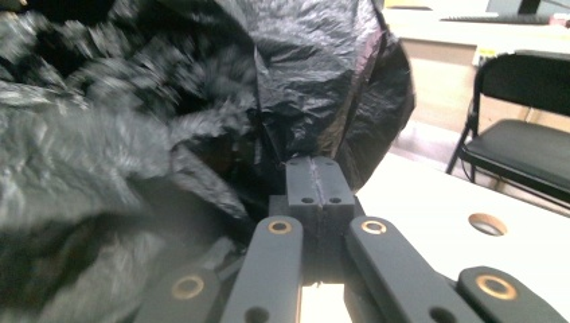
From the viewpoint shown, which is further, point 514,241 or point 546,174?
point 546,174

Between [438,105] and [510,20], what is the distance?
45.9 cm

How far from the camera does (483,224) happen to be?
16.20 inches

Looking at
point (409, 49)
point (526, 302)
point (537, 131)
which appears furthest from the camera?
point (409, 49)

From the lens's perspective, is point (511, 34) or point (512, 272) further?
point (511, 34)

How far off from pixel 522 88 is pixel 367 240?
3.543ft

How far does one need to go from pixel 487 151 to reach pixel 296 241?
1184 mm

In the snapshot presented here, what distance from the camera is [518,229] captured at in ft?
1.315

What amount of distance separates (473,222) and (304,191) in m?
0.427

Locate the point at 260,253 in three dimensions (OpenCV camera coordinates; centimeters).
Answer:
(-0.5, 2.0, 6.3)

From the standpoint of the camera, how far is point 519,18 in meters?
1.345

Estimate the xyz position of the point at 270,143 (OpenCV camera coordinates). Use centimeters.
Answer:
(-0.6, -0.8, 12.5)

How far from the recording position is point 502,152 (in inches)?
39.49

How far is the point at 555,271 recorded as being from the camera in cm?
34.4

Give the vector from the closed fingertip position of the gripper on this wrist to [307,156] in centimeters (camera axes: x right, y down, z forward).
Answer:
(0.1, -0.8, 1.1)

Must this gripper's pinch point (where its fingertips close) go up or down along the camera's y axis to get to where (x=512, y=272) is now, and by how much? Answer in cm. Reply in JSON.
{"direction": "down", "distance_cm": 12.6}

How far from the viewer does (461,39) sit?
1.328 m

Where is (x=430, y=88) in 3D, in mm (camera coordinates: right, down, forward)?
(766, -381, 1522)

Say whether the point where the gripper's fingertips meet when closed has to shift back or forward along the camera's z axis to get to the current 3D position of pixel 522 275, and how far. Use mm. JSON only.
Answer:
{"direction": "forward", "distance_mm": 229}

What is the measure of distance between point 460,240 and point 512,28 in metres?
1.268

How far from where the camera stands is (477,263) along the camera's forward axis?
358mm

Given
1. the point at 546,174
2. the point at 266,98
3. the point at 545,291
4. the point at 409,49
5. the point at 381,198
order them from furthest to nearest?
1. the point at 409,49
2. the point at 546,174
3. the point at 381,198
4. the point at 545,291
5. the point at 266,98

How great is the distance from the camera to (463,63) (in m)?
1.362

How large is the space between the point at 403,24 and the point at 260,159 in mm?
1657

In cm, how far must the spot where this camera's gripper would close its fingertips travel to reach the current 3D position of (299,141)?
1.6

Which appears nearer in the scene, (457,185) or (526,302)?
(526,302)

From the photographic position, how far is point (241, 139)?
0.123m
